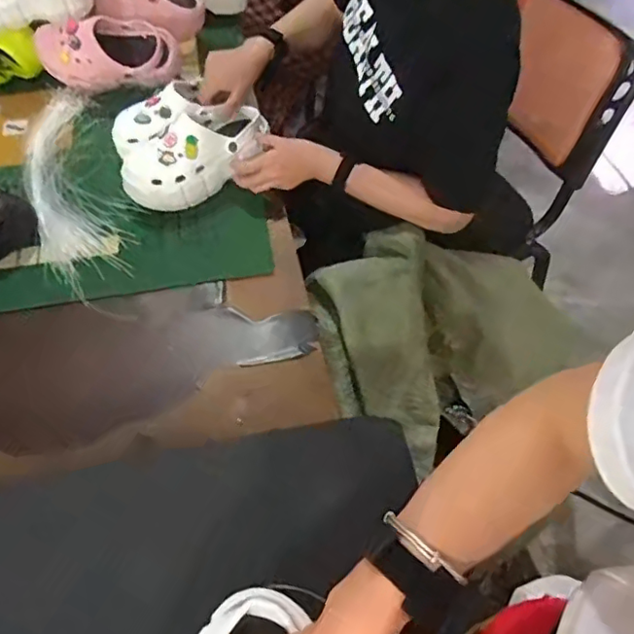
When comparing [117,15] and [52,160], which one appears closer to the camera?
[52,160]

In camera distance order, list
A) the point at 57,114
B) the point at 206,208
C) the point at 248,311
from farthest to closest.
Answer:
the point at 57,114 → the point at 206,208 → the point at 248,311

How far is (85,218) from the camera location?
93.0 cm

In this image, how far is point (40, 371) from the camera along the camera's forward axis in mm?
781

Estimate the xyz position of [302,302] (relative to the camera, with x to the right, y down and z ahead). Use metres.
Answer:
(-0.021, -0.021, 0.852)

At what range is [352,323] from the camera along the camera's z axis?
813mm

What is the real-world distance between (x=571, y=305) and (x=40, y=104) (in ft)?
4.692

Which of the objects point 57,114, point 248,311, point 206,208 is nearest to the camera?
point 248,311

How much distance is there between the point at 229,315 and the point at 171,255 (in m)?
0.152

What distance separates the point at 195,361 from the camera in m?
0.788

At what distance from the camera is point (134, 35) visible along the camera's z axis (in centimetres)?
107.3

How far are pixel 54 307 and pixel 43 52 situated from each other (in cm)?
57.2

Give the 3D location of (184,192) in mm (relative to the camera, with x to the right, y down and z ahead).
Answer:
(-215, -202, 919)

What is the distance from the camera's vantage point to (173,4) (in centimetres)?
115.2

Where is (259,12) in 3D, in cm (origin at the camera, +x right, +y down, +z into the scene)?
(-18.3, -96.2, 179.0)

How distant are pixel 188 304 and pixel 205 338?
0.064 meters

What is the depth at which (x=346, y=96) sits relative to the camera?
3.771ft

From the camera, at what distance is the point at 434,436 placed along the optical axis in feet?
2.488

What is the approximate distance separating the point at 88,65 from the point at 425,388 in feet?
2.811

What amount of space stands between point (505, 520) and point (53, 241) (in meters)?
0.800

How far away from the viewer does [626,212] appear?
1.869 m

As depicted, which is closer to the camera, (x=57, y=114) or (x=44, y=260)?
(x=44, y=260)

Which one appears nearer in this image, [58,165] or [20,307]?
[20,307]
